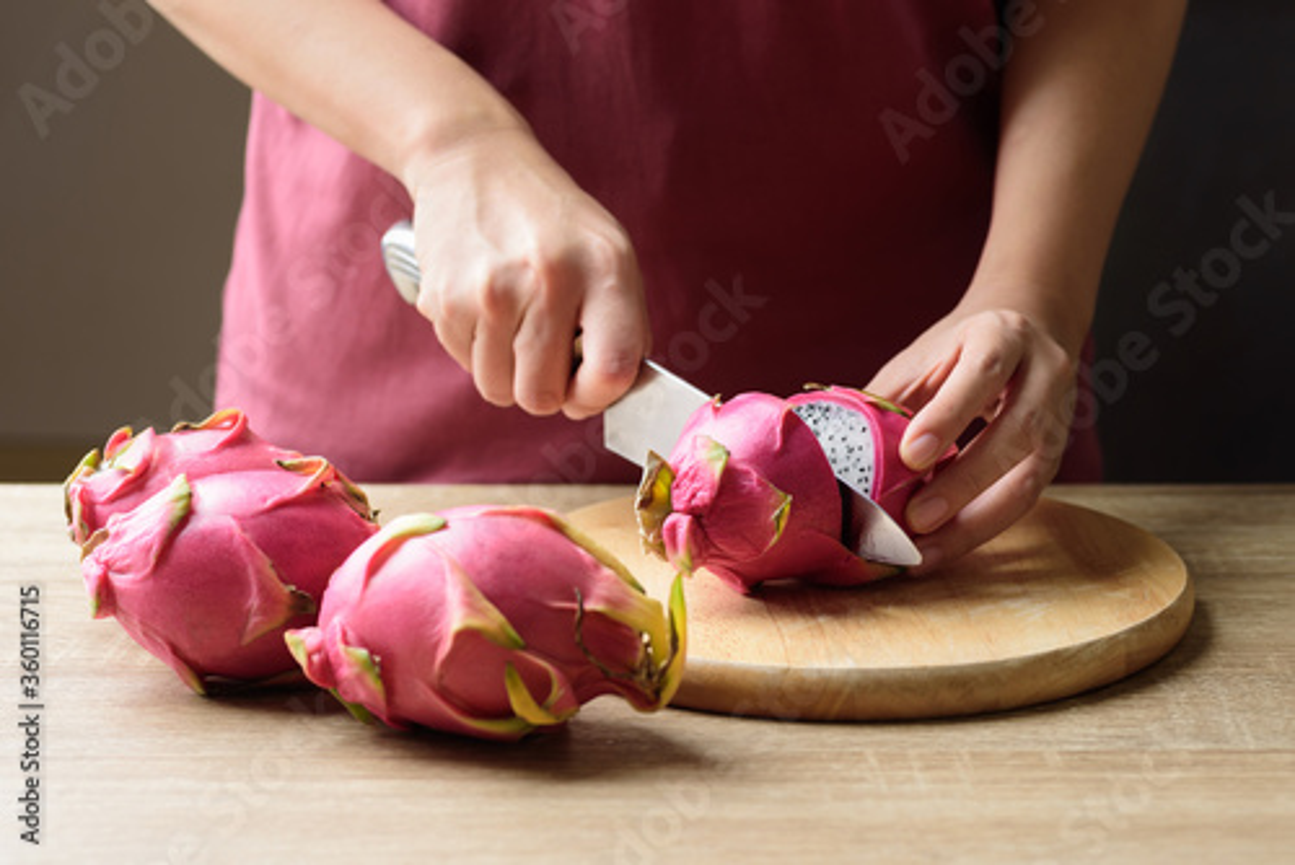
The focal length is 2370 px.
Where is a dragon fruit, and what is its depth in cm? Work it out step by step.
Position in the image: (490, 628)
Edge pixels: (288, 633), (682, 628)
Apparent size = √((682 − 288)² + (633 − 628)²) = 394 px
Real size ≈ 13.0 cm
Depth = focal length × real size / apparent size = 2370 × 13.0 / 394 = 78.2 cm
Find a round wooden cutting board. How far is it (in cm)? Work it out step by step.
Position in the image: (928, 628)
Edge pixels: (690, 638), (1192, 602)
Apparent size = √((1192 − 690)² + (638 − 602)²) = 503 px
Real size ≈ 19.2 cm
Depth = focal length × real size / apparent size = 2370 × 19.2 / 503 = 90.5 cm
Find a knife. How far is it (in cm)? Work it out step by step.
Position in the image: (669, 418)
Edge pixels: (384, 257), (918, 563)
Apparent size = √((918 − 384)² + (563 − 257)²) = 615 px
Real size ≈ 25.7 cm
Depth = focal length × real size / apparent size = 2370 × 25.7 / 615 = 99.0 cm
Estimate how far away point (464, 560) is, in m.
0.782
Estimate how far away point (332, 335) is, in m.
1.248
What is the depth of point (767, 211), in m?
1.187
